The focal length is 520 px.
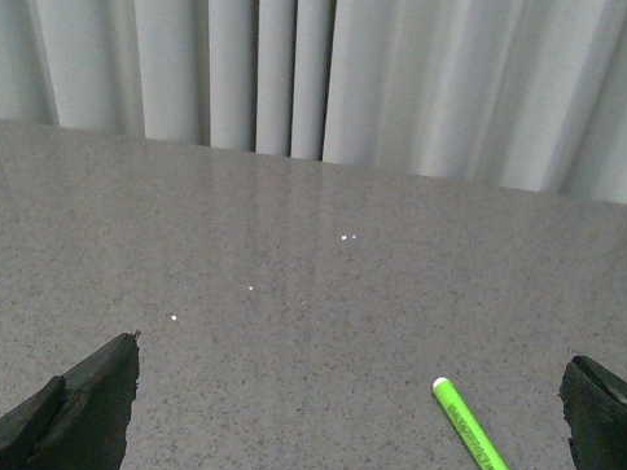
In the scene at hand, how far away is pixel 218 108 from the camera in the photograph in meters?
0.727

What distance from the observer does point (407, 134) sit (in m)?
0.719

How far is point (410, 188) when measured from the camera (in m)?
0.677

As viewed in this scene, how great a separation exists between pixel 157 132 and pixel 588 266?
1.924 feet

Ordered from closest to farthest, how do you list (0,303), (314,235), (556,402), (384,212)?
(556,402), (0,303), (314,235), (384,212)

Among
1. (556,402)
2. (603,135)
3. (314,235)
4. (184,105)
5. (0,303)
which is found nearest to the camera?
(556,402)

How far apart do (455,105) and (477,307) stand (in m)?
0.297

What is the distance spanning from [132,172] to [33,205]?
0.130 m

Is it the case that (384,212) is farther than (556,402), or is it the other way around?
(384,212)

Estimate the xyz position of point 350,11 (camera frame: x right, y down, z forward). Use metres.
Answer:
(0.044, -0.267, 0.622)

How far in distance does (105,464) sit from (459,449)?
309 mm

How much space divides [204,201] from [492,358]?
367mm

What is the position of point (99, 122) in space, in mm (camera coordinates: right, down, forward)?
(-327, -172, 781)

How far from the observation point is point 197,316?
1.457 ft

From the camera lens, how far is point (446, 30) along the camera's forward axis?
631 mm

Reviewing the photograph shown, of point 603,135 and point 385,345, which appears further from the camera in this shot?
point 603,135

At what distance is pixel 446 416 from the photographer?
1.210 feet

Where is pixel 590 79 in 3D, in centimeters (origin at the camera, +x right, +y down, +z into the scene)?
(32.7, -18.4, 61.9)

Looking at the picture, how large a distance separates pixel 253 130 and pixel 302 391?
464 millimetres

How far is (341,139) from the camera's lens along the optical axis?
70.9 centimetres

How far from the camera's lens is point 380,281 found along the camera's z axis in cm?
50.2

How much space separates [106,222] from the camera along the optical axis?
1.856 ft

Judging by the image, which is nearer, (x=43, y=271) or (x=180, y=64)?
(x=43, y=271)
